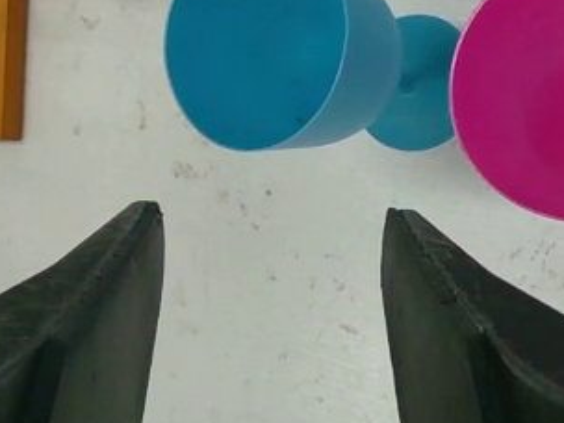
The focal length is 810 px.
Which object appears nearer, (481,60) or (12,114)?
(481,60)

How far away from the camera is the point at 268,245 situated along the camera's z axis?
491 mm

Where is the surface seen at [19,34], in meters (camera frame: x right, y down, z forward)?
(-0.196, -0.132, 0.591)

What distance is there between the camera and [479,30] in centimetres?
25.4

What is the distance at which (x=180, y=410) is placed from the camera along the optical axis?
1.739ft

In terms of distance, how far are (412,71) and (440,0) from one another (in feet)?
0.135

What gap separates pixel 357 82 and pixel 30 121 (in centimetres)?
37.2

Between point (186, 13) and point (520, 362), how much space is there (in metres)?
0.263

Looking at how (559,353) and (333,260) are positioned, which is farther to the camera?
(333,260)

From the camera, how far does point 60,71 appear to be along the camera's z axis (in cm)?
58.0

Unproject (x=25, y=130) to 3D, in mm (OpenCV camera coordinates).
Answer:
(-192, -61, 599)

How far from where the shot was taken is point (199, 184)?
517 millimetres

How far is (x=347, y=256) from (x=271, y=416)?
109mm

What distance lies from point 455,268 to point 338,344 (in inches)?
14.39

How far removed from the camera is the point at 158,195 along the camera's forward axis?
536 millimetres

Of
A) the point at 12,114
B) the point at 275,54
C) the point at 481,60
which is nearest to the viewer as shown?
the point at 481,60

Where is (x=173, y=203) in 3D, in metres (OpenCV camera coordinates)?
(-0.070, -0.006, 0.528)

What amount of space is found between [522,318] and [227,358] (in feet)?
1.409

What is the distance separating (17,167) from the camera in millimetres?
605

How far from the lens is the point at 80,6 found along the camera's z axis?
22.34 inches

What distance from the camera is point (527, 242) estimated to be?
0.410 metres

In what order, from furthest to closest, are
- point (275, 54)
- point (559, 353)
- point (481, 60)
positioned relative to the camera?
point (275, 54)
point (481, 60)
point (559, 353)

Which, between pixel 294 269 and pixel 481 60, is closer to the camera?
pixel 481 60
